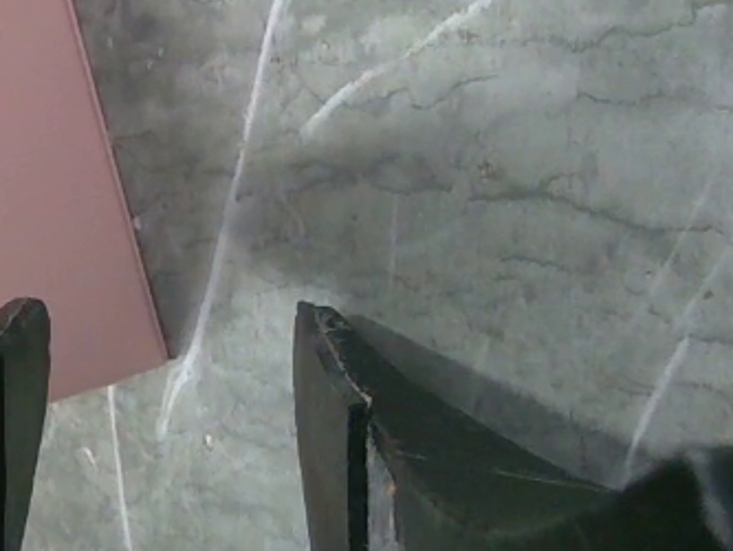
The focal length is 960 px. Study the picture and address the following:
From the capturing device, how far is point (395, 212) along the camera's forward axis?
141 mm

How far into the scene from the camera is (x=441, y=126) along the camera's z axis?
133 millimetres

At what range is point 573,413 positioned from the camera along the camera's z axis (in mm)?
129

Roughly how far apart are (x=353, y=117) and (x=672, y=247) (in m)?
0.049

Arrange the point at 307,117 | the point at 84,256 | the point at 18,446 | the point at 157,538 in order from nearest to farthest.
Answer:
the point at 18,446 → the point at 307,117 → the point at 84,256 → the point at 157,538

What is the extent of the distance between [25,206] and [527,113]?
92mm

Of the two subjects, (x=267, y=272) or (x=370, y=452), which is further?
(x=267, y=272)

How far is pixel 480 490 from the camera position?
78 millimetres

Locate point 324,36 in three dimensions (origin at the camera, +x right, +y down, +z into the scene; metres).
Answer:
(-0.007, -0.036, 0.143)

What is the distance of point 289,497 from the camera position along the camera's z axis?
0.554ft

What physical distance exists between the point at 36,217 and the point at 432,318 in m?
0.076

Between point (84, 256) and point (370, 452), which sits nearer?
point (370, 452)

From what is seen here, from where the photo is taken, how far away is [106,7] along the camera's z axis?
0.177 m

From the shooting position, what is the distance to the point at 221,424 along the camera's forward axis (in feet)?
0.583

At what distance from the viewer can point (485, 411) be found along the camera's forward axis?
138 mm

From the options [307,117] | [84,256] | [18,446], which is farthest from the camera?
[84,256]

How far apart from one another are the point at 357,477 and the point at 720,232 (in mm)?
52

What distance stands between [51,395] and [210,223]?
4.2 cm

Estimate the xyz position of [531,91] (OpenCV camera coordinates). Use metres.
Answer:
(0.020, -0.023, 0.123)

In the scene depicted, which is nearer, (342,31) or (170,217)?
(342,31)

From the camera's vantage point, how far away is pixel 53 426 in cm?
22.2

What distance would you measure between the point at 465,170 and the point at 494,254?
12mm

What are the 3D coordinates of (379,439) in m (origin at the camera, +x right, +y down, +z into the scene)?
(0.001, 0.015, 0.092)
